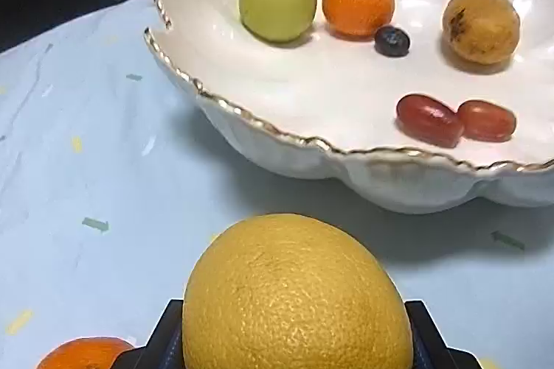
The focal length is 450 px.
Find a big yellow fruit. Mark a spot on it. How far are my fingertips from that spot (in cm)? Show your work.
Where the fingertips would meet: pixel (293, 312), depth ≈ 13.1 cm
Big yellow fruit: pixel (293, 320), depth ≈ 8.3 cm
Forward = object depth − fingertip depth = 8.3 − 13.1 = -4.8 cm
Right of the fingertips ≈ 0.0 cm
Down from the fingertips ≈ -1.1 cm
Straight-line distance = √(forward² + right² + down²) = √((-4.8)² + 0.0² + (-1.1)²) = 4.9 cm
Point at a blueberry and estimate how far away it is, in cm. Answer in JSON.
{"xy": [392, 40], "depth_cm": 25.4}
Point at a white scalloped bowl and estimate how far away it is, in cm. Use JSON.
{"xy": [310, 107], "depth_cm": 23.2}
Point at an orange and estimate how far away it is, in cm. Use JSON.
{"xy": [355, 4], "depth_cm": 25.8}
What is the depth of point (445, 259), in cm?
17.6
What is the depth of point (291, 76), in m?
0.253
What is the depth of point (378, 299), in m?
0.091
